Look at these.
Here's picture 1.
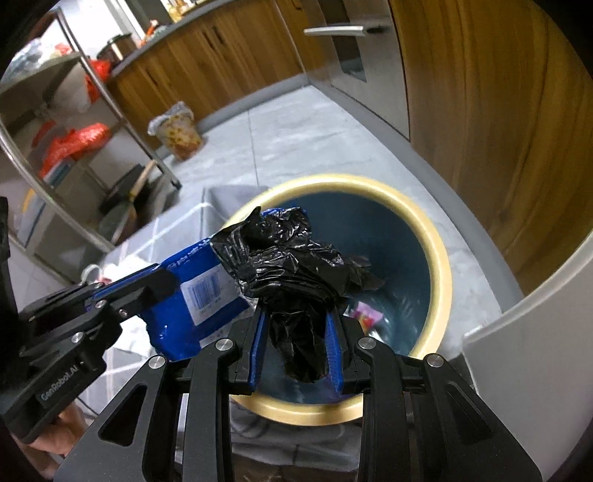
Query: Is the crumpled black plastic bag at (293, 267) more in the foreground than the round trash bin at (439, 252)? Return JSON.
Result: {"estimate": true}
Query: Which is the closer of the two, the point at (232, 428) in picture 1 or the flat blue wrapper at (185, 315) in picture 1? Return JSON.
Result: {"estimate": "flat blue wrapper at (185, 315) in picture 1"}
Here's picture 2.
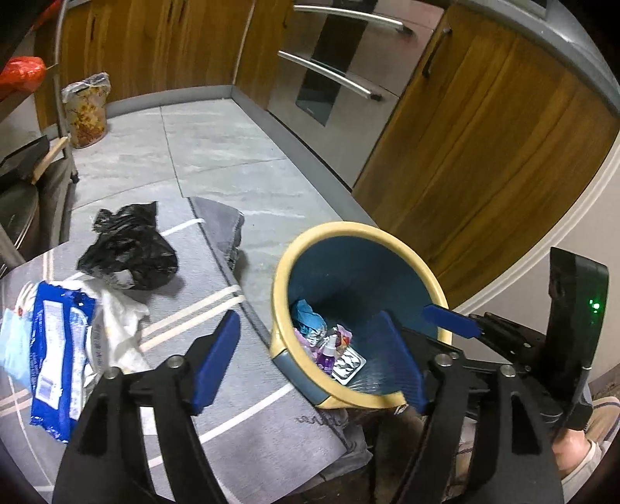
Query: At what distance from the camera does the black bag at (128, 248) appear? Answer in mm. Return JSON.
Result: {"estimate_mm": 185}
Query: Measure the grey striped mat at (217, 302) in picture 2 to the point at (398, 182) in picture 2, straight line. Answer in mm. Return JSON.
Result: {"estimate_mm": 492}
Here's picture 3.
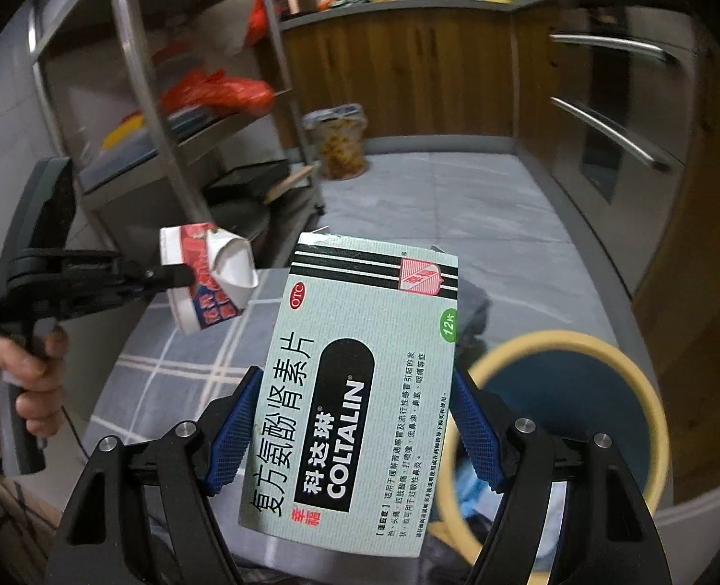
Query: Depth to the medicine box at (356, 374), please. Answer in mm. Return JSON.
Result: {"estimate_mm": 100}
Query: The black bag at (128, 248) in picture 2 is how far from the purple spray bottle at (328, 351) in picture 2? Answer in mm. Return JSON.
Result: {"estimate_mm": 365}
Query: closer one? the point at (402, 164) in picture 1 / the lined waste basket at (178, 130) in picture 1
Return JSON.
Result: {"estimate": "point at (402, 164) in picture 1"}
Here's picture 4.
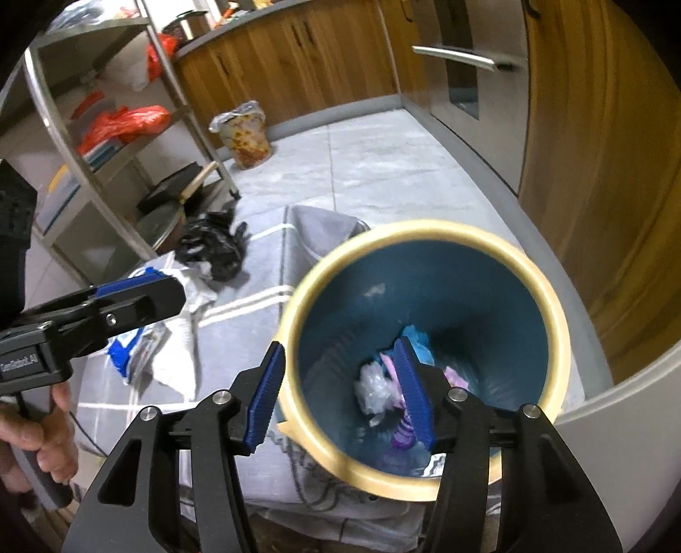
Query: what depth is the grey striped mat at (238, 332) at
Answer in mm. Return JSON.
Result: {"estimate_mm": 282}
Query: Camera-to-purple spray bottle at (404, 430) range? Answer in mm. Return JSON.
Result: {"estimate_mm": 334}
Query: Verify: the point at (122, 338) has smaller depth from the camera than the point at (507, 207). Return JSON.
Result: {"estimate": true}
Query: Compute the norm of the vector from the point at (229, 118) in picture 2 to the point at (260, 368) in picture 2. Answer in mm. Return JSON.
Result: {"estimate_mm": 1158}
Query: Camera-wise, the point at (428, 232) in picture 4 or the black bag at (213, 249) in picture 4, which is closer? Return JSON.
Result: {"estimate": "point at (428, 232) in picture 4"}
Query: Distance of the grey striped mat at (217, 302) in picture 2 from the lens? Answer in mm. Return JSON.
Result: {"estimate_mm": 250}
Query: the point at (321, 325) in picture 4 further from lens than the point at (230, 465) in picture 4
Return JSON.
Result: {"estimate": true}
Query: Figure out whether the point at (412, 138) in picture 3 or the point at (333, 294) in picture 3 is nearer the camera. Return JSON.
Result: {"estimate": "point at (333, 294) in picture 3"}
